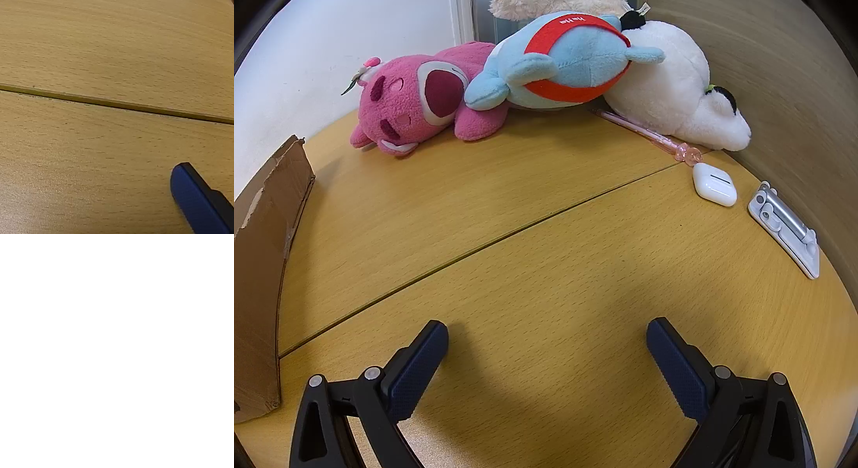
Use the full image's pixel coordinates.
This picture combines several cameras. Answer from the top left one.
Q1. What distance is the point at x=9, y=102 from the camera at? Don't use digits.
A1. thirteen centimetres

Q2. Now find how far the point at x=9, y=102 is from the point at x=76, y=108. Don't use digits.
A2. four centimetres

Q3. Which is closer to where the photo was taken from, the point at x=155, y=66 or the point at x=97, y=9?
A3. the point at x=155, y=66

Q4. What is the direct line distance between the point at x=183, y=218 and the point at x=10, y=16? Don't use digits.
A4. nineteen centimetres

